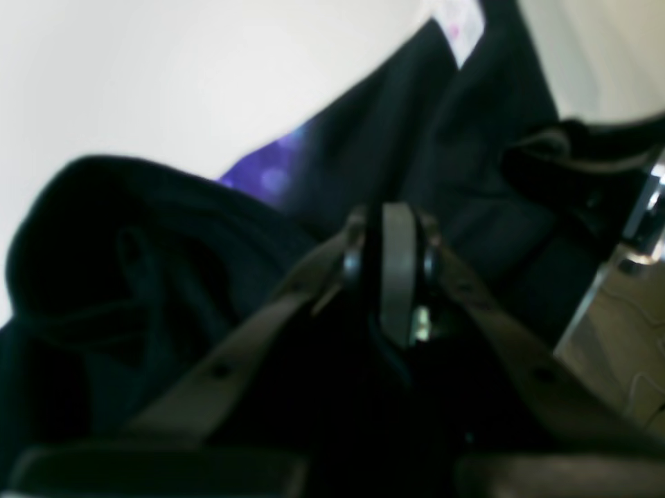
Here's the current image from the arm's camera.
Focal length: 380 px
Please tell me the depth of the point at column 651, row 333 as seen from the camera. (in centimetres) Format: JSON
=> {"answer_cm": 135.4}
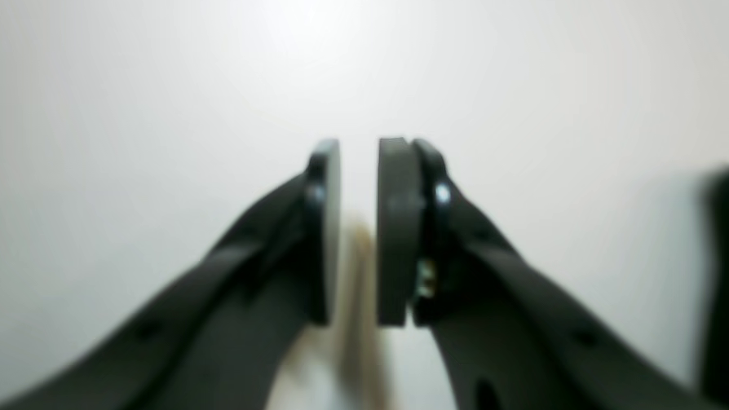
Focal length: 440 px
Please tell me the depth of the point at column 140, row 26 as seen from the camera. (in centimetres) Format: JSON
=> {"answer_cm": 14.3}
